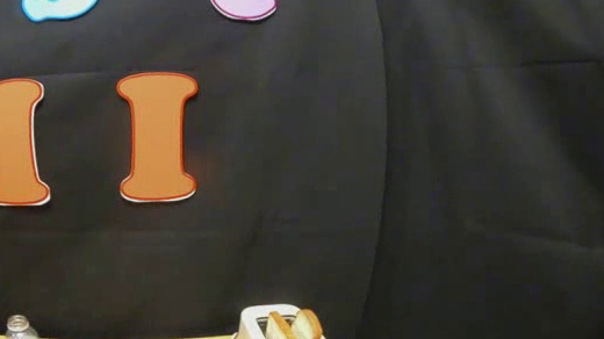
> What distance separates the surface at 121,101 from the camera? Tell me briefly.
27.1 inches from the camera.
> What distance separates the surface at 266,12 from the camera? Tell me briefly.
30.7 inches from the camera.
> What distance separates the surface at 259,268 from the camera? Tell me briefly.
33.7 inches from the camera.
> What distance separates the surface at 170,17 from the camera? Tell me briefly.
27.7 inches from the camera.
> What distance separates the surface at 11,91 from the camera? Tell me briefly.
23.0 inches from the camera.
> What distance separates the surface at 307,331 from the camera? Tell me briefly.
20.7 inches from the camera.
